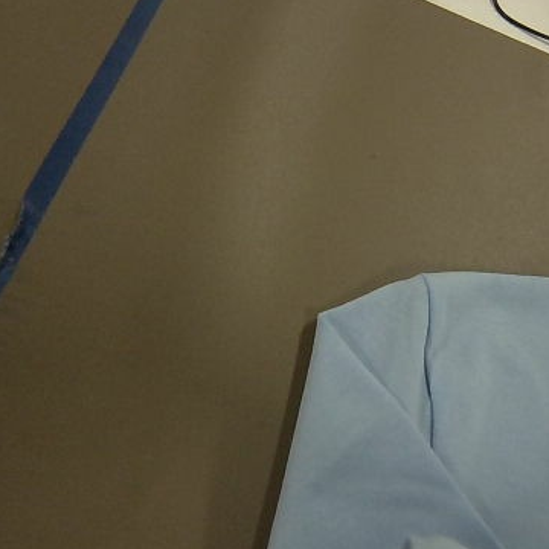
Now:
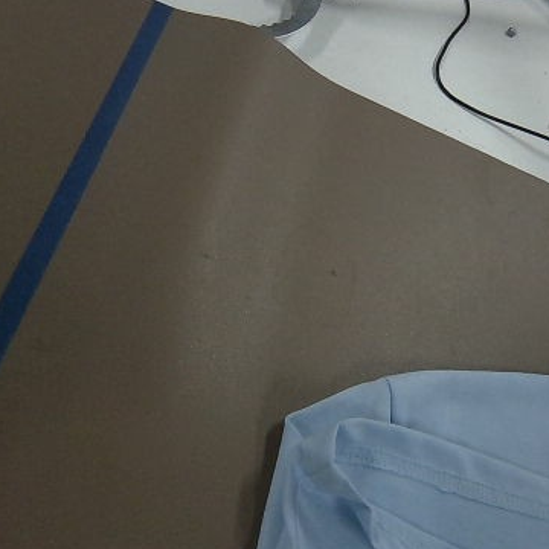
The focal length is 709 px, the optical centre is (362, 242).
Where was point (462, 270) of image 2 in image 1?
[512, 160]
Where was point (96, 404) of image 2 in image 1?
[132, 265]
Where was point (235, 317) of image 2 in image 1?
[272, 193]
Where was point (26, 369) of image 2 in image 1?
[65, 229]
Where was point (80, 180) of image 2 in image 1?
[118, 62]
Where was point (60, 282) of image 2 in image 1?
[98, 153]
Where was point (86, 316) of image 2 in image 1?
[123, 184]
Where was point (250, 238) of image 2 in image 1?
[288, 121]
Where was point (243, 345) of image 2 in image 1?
[280, 219]
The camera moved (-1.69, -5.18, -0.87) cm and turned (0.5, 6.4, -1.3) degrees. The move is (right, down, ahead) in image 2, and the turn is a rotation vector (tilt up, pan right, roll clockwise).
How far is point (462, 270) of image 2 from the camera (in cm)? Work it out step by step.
Same point in image 1: (512, 160)
Lens distortion: small
With the camera's turn undone = (512, 160) rotated by (-0.5, -6.4, 1.3) degrees = (432, 170)
Parallax in y = 170 - 270 = -100 px
Pixels from centre = 170 - 242 = -72 px
Depth = (focal length * move down - pixels from centre * move ahead) / parallax = (709 * (-5.18) - (-72) * (-0.87)) / (-100) = (-3672.62 - 62.64) / (-100) = -3735.26 / (-100) = 37.4 cm
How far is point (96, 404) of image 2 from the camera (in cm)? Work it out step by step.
Same point in image 1: (132, 265)
Lens distortion: small
With the camera's turn undone = (132, 265) rotated by (-0.5, -6.4, 1.3) degrees = (40, 266)
Parallax in y = 266 - 404 = -138 px
Pixels from centre = 266 - 242 = 24 px
Depth = (focal length * move down - pixels from centre * move ahead) / parallax = (709 * (-5.18) - 24 * (-0.87)) / (-138) = (-3672.62 - (-20.88)) / (-138) = -3651.74 / (-138) = 26.5 cm
